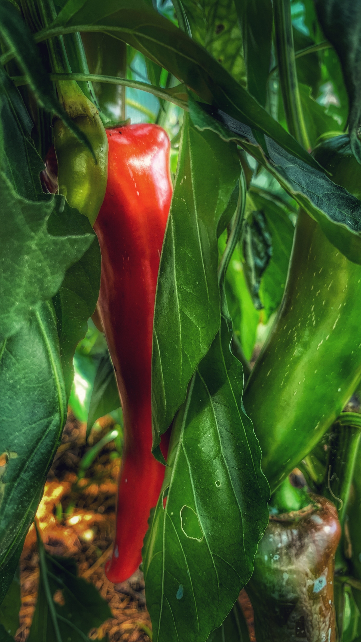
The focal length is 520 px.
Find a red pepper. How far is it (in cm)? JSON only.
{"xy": [132, 316], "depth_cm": 23.6}
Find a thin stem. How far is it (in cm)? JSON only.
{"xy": [113, 81], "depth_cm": 18.8}
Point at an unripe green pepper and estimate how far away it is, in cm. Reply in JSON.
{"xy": [79, 157], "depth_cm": 18.4}
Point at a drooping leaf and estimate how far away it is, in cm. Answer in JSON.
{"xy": [190, 270], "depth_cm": 17.9}
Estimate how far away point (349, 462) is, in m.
0.27
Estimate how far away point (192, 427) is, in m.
0.21
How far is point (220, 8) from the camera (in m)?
0.25
